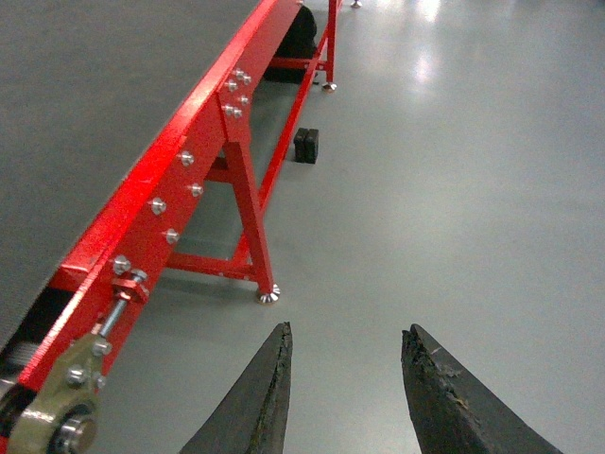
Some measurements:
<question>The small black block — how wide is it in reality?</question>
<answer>About 0.10 meters</answer>
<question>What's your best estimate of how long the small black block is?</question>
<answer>About 0.15 meters</answer>
